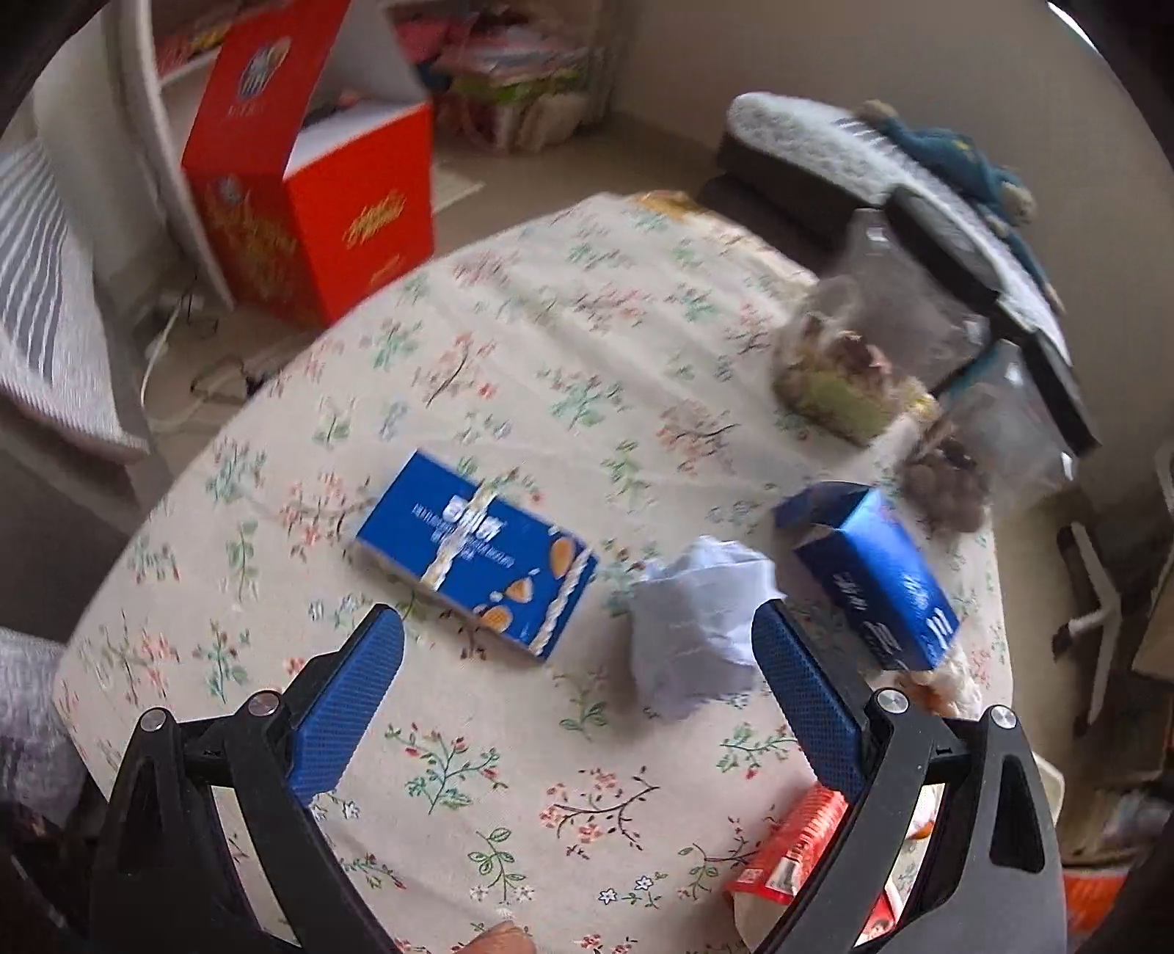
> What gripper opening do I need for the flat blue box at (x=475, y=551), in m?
0.055 metres.
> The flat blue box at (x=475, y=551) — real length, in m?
0.105 metres.
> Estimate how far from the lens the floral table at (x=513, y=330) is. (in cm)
27.8 centimetres.
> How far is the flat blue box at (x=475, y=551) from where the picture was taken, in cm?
19.7 centimetres.
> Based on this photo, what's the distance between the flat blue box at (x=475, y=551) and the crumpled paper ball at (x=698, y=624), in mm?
101 millimetres.
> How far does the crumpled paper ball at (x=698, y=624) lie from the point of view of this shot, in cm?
15.4 centimetres.
